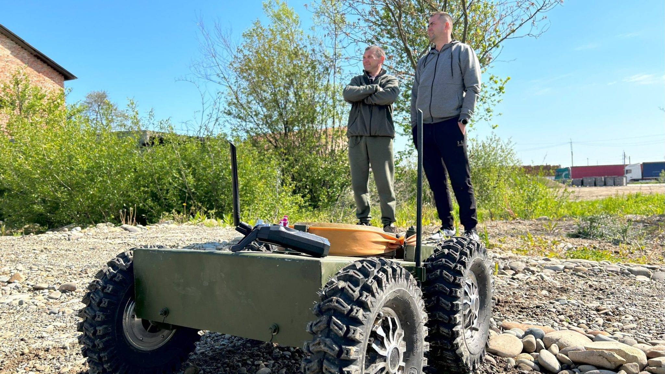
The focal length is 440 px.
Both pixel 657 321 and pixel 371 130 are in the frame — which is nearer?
pixel 657 321

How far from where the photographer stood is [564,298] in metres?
3.44

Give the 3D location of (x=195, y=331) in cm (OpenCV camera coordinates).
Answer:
(-69, 72, 222)

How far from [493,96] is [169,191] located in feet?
26.0

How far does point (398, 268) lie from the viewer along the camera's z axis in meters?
1.56

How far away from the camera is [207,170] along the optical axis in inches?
351

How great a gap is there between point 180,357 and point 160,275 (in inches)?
21.9

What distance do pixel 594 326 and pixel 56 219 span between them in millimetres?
9610

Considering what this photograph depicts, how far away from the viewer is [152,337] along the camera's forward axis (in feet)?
6.56

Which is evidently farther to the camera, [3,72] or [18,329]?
[3,72]

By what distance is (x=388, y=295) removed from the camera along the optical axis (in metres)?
1.47

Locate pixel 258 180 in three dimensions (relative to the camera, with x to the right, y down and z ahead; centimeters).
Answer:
(-154, -13, 920)

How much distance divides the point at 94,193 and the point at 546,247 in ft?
25.4

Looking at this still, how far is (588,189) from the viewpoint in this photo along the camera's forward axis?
111 ft

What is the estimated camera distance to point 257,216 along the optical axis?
8.66 m

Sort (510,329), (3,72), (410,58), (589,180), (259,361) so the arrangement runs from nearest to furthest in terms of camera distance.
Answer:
(259,361), (510,329), (410,58), (3,72), (589,180)

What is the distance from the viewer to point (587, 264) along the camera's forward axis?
14.9 feet

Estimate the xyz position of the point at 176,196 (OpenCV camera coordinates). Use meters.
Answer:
(-3.14, 0.19, 8.91)

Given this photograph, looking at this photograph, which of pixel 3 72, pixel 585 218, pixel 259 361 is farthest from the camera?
pixel 3 72

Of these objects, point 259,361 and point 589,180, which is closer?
point 259,361

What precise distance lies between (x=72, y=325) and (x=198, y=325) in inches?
71.7

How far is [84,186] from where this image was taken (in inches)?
334

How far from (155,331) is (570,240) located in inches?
231
